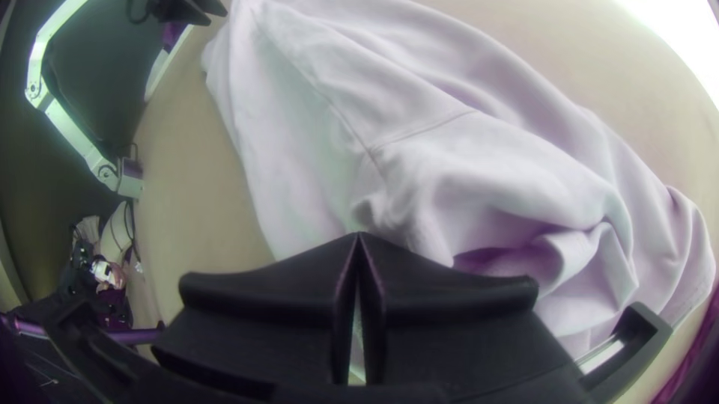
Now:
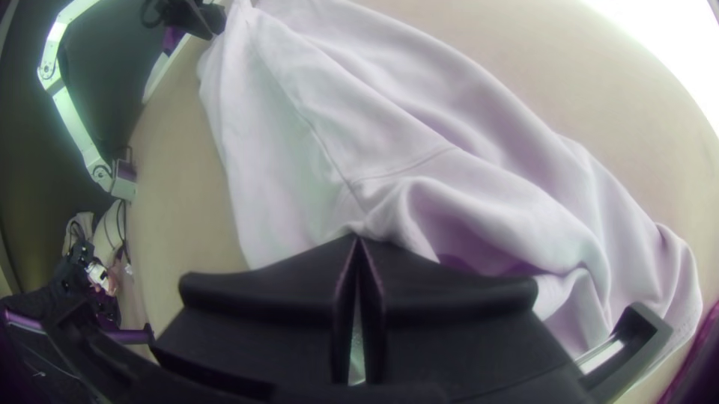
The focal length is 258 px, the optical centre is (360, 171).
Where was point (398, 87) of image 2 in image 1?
[417, 58]
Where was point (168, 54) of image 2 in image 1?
[168, 50]
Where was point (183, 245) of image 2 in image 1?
[195, 237]
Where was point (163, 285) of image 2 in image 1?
[176, 281]
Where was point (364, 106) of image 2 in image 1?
[386, 77]
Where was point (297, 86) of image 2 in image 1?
[313, 63]
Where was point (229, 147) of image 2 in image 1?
[243, 130]
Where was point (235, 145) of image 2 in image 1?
[249, 128]
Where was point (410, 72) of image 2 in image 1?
[426, 45]
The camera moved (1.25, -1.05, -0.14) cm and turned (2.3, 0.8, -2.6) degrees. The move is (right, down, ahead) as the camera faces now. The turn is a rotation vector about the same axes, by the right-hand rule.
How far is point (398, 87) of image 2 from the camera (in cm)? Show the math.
Same point in image 1: (417, 58)
Lens distortion: too large to triangulate
Estimated depth: about 14.9 cm
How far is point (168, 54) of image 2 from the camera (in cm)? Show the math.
Same point in image 1: (168, 50)
Lens distortion: too large to triangulate
Estimated depth: about 55.6 cm
